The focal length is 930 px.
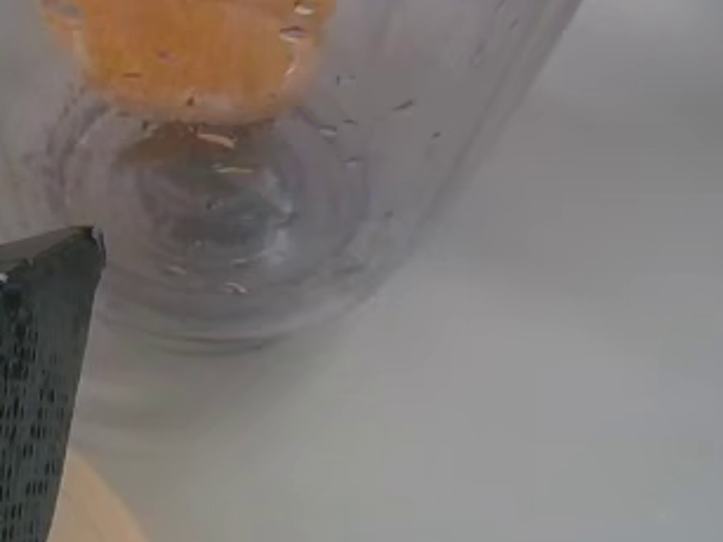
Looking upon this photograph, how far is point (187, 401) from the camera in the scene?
0.608 feet

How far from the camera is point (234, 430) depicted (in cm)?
18.4

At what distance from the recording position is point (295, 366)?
0.642ft

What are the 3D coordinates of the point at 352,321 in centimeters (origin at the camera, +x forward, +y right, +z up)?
(20.4, -0.2, -1.1)

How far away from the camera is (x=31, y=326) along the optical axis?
7.9 cm

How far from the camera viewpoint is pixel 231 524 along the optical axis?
172 millimetres

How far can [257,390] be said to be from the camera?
0.19 meters

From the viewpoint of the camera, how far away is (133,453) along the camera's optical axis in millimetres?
175

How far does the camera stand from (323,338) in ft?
0.66

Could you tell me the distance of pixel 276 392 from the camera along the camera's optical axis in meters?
0.19
